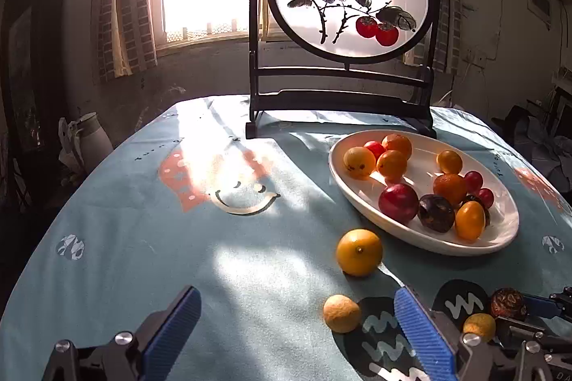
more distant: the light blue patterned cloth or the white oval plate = The white oval plate
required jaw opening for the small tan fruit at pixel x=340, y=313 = 2.5 centimetres
